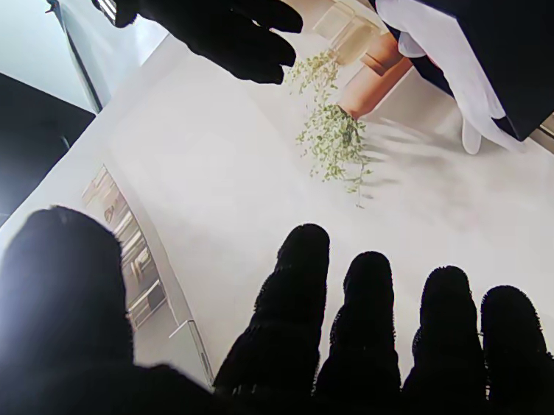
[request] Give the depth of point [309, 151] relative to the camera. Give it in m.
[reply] 0.752 m
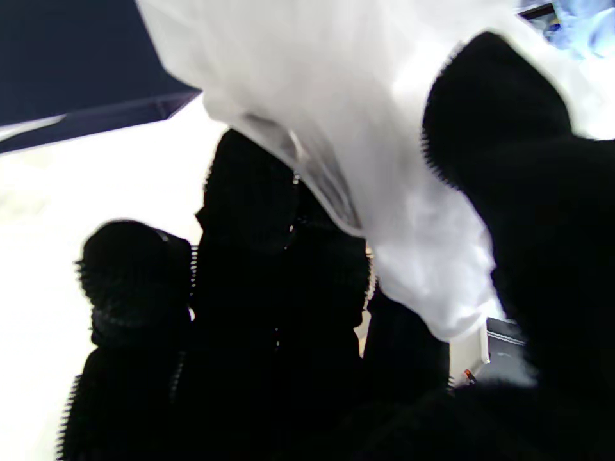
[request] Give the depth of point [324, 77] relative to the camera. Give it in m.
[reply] 0.096 m
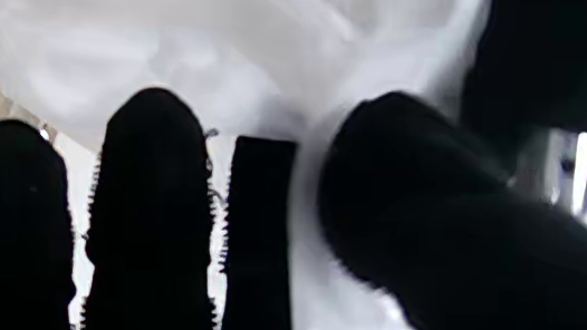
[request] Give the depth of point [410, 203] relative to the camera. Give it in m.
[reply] 0.081 m
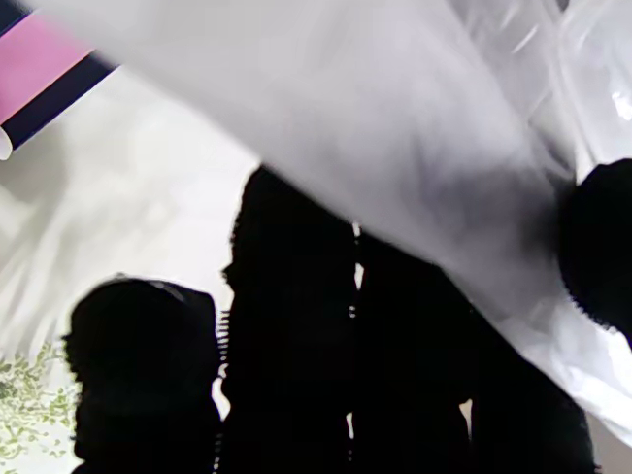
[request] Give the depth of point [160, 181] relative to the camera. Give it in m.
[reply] 0.632 m
